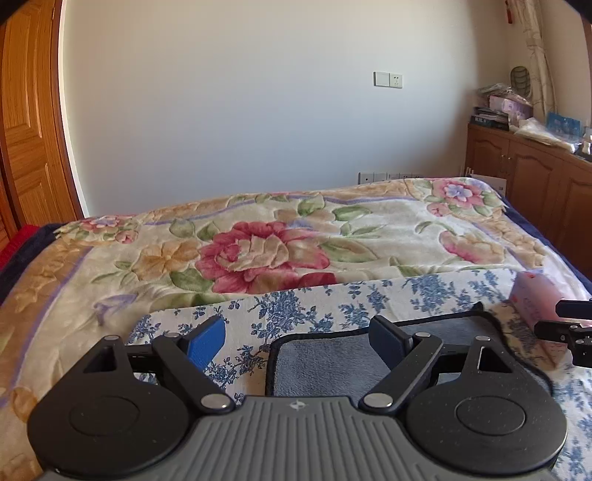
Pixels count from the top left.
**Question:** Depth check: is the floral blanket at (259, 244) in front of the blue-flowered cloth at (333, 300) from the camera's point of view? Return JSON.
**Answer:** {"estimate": false}

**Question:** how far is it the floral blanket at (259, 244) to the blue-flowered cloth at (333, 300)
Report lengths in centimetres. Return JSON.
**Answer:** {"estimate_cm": 24.7}

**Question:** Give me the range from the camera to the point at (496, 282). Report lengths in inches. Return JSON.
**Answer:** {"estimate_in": 15.2}

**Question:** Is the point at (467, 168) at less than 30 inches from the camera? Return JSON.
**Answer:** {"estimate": false}

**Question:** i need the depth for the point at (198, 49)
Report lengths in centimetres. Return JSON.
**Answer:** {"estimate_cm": 104.4}

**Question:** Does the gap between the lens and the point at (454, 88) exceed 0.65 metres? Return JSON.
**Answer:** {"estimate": true}

